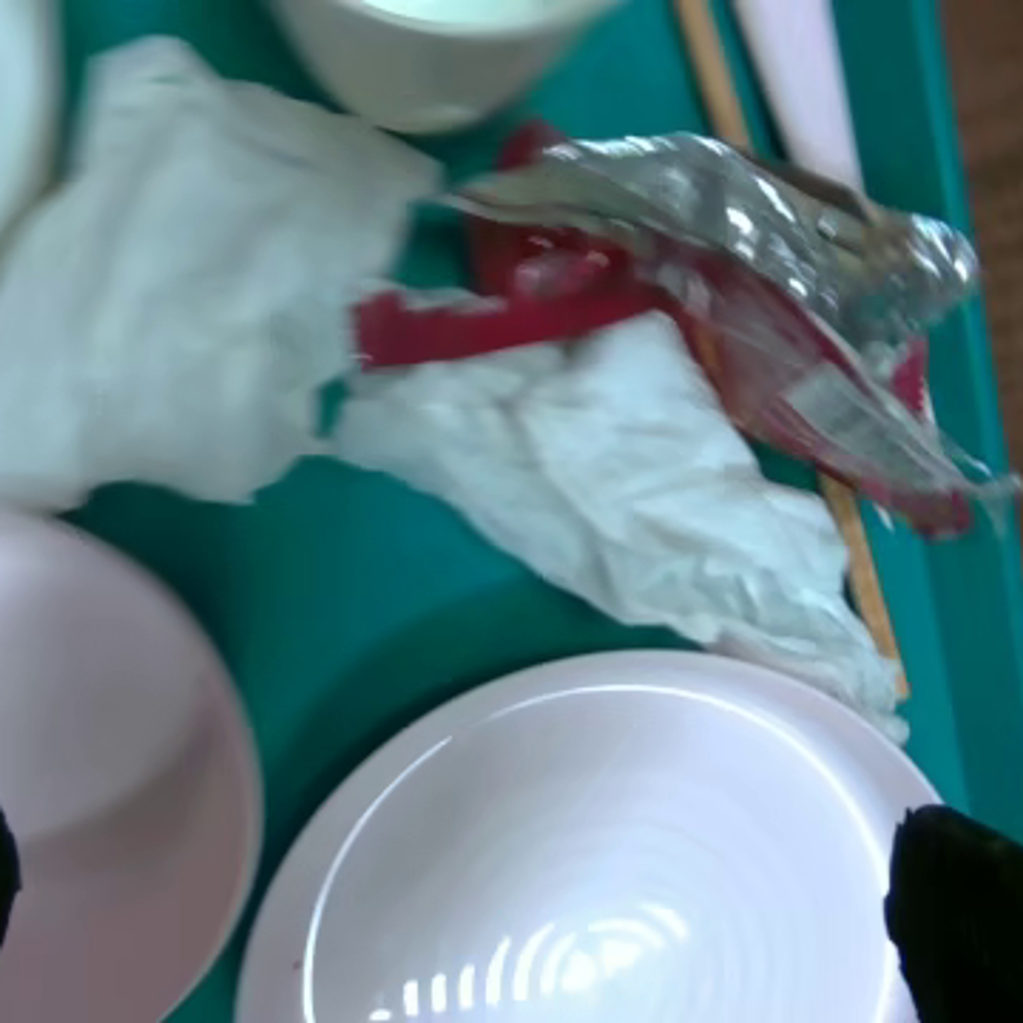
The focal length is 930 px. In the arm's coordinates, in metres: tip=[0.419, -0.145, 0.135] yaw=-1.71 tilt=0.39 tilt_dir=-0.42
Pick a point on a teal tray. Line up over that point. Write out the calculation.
Teal tray: pixel (367, 609)
Going straight down, the gripper lands at: (390, 609)
Error right in the image ≈ -0.006 m
Error up in the image ≈ 0.000 m
Image right, in the arm's axes = (cos(yaw), sin(yaw)) = (cos(-1.71), sin(-1.71)) = (-0.139, -0.990)
Image up, in the arm's axes = (-sin(yaw), cos(yaw)) = (0.990, -0.139)
Move = error right × image right + error up × image up = -0.006 × (-0.139, -0.990) + 0.000 × (0.990, -0.139) = (0.001, 0.006) m
Target = tip + move = (0.419, -0.145) + (0.001, 0.006) = (0.420, -0.139) m
Length of the move = √(0.001² + 0.006²) = 0.006 m
Lined up to begin with (within 0.02 m)? 0.006 < 0.02, so yes
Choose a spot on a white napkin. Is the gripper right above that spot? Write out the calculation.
White napkin: pixel (152, 342)
Going straight down, the gripper lands at: (390, 609)
Error right in the image ≈ -0.050 m
Error up in the image ≈ 0.061 m
Image right, in the arm's axes = (cos(yaw), sin(yaw)) = (cos(-1.71), sin(-1.71)) = (-0.139, -0.990)
Image up, in the arm's axes = (-sin(yaw), cos(yaw)) = (0.990, -0.139)
Move = error right × image right + error up × image up = -0.050 × (-0.139, -0.990) + 0.061 × (0.990, -0.139) = (0.067, 0.041) m
Target = tip + move = (0.419, -0.145) + (0.067, 0.041) = (0.486, -0.104) m
Length of the move = √(0.067² + 0.041²) = 0.079 m
Lined up (within 0.02 m)? 0.079 ≥ 0.02, so no
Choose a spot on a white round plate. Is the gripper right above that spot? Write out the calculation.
White round plate: pixel (595, 853)
Going straight down, the gripper lands at: (390, 609)
Error right in the image ≈ 0.052 m
Error up in the image ≈ -0.063 m
Image right, in the arm's axes = (cos(yaw), sin(yaw)) = (cos(-1.71), sin(-1.71)) = (-0.139, -0.990)
Image up, in the arm's axes = (-sin(yaw), cos(yaw)) = (0.990, -0.139)
Move = error right × image right + error up × image up = 0.052 × (-0.139, -0.990) + (-0.063) × (0.990, -0.139) = (-0.070, -0.043) m
Target = tip + move = (0.419, -0.145) + (-0.070, -0.043) = (0.349, -0.188) m
Length of the move = √((-0.070)² + (-0.043)²) = 0.082 m
Lined up (within 0.02 m)? 0.082 ≥ 0.02, so no
